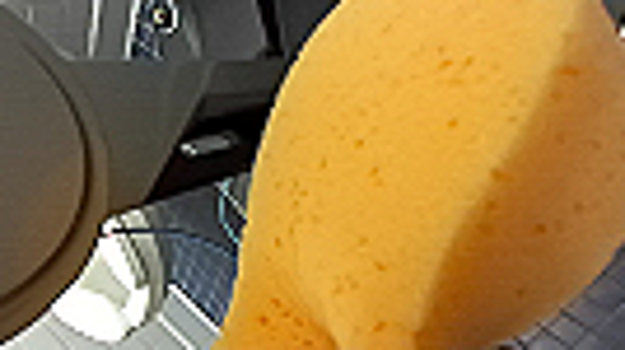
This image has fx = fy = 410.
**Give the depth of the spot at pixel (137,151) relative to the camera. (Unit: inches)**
Roughly 8.3 inches from the viewpoint.

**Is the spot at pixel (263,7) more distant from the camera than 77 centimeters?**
no

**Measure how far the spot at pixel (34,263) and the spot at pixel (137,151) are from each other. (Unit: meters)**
Just about 0.089 meters.

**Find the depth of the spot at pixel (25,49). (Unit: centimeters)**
It's 14.7 centimeters away.

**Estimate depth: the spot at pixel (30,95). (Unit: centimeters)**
Estimated at 14.3 centimeters.

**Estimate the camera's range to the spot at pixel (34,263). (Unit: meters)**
Somewhere near 0.132 meters.

